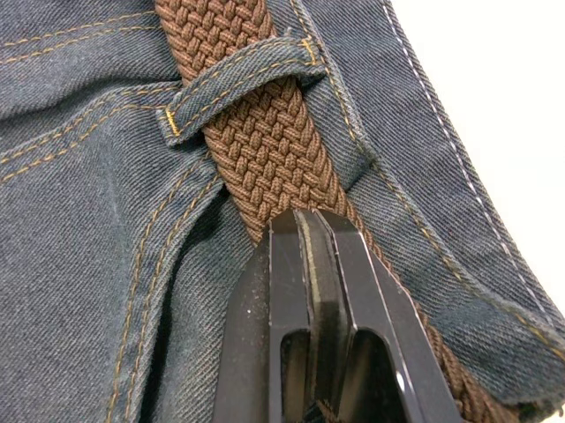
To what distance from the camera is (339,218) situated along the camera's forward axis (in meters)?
0.081

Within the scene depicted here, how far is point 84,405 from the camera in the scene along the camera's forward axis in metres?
0.085

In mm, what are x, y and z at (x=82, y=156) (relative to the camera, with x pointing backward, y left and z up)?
(-105, 60, 16)

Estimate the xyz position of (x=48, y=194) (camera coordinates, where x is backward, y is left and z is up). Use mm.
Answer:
(-103, 70, 5)

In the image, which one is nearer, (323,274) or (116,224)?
(323,274)

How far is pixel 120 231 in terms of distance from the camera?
9.5cm

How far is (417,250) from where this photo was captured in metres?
0.090

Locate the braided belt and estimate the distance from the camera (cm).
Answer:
(266, 150), 9.3 cm

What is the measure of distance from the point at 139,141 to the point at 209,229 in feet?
0.111

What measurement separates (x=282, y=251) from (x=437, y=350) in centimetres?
4.4

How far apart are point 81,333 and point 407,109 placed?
113mm

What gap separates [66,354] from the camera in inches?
3.53

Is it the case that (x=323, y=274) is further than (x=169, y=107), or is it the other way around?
(x=169, y=107)

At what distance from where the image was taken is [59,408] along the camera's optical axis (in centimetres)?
8.6

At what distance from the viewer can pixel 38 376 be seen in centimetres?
8.9

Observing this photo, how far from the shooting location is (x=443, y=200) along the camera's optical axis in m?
0.098

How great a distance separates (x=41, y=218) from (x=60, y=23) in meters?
0.061
